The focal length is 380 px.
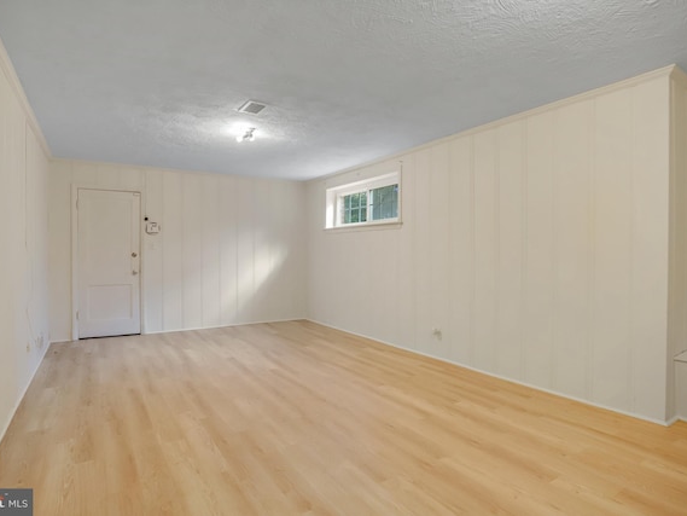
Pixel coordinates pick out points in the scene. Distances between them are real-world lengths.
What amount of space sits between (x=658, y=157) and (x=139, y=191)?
5.82 meters

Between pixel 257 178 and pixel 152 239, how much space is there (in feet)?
6.24

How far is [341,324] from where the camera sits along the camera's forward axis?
5.88 m

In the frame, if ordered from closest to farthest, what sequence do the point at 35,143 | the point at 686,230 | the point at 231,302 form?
the point at 686,230, the point at 35,143, the point at 231,302

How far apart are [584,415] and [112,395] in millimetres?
3644

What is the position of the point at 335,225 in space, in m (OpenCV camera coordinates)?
(-0.14, -0.53, 6.24)

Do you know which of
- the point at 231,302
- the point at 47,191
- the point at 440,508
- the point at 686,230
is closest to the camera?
the point at 440,508

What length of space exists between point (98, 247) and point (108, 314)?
0.95 m

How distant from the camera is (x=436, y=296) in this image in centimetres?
427

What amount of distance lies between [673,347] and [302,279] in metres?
5.11

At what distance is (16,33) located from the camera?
2086mm

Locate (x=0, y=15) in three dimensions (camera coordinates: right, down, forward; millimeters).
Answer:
(-1771, -1252, 1930)

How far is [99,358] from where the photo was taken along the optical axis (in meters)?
4.22

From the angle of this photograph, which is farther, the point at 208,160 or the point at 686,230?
the point at 208,160

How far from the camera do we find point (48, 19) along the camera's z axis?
1.97 metres

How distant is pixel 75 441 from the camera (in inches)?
91.4

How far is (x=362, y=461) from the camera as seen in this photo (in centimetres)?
214

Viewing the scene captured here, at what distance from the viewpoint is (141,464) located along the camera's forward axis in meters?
2.07

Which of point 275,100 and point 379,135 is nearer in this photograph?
point 275,100

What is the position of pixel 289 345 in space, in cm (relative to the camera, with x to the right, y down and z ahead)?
(-70, 111, 487)

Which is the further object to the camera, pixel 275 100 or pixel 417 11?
pixel 275 100

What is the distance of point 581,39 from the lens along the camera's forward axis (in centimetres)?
222

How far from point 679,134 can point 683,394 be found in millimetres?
1797
